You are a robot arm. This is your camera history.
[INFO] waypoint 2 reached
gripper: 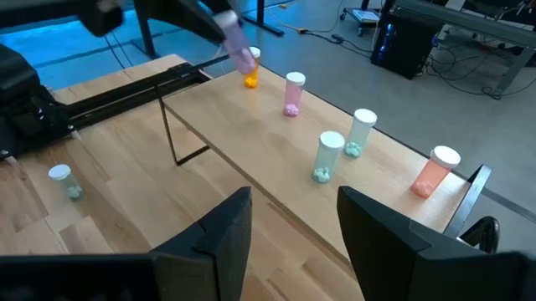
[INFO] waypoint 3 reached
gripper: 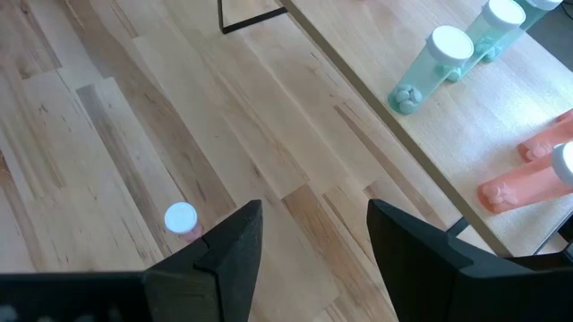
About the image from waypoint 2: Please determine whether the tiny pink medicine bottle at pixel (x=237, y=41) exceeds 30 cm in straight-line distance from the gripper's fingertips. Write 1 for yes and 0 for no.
0
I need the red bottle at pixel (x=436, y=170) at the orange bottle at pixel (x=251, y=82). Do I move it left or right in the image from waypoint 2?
Left
